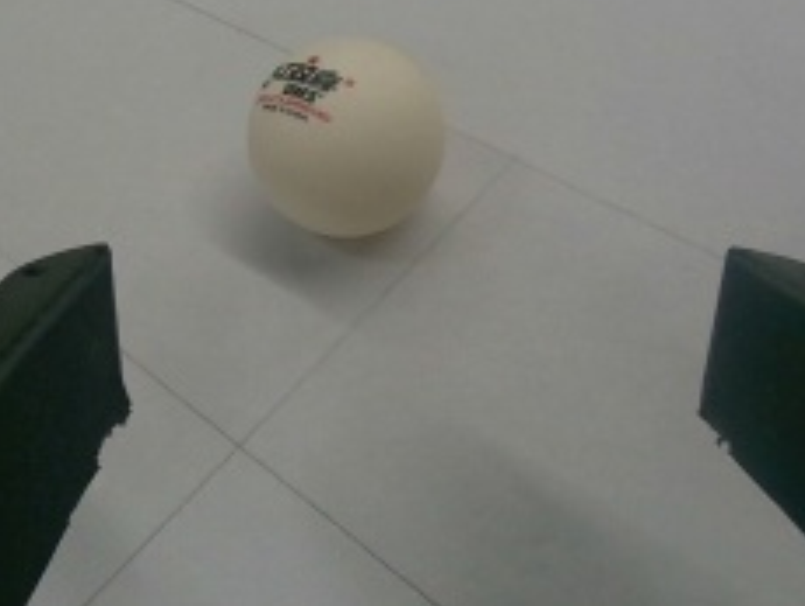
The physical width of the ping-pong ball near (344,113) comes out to 0.037 m.
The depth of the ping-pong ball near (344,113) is 0.136 m.
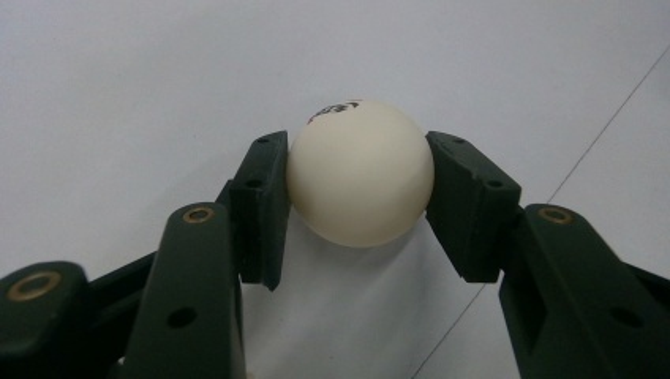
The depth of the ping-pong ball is 0.084 m.
